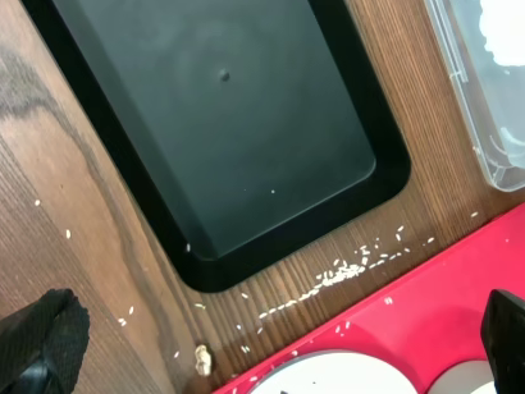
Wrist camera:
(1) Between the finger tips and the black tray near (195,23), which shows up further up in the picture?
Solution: the black tray near (195,23)
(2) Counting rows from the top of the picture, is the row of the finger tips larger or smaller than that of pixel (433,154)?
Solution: larger
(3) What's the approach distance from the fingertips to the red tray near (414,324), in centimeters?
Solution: 20.2 cm
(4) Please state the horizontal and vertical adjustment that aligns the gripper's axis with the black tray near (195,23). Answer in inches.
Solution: left: 2.6 in, then up: 1.2 in
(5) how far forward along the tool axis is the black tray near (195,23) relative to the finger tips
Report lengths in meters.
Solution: 0.246 m
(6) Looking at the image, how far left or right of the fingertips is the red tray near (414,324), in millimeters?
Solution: right: 116 mm
